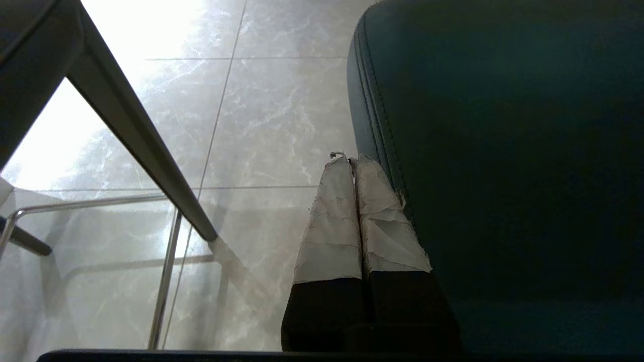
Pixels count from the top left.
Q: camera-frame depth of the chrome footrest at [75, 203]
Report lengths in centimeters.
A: 69.9 centimeters.
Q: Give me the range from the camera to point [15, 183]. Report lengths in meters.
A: 0.896 meters.
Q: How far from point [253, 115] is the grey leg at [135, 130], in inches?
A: 24.2 inches.
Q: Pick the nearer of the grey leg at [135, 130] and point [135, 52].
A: The grey leg at [135, 130].
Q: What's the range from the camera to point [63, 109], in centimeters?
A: 107.5 centimeters.
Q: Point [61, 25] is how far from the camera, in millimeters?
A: 325 millimeters.
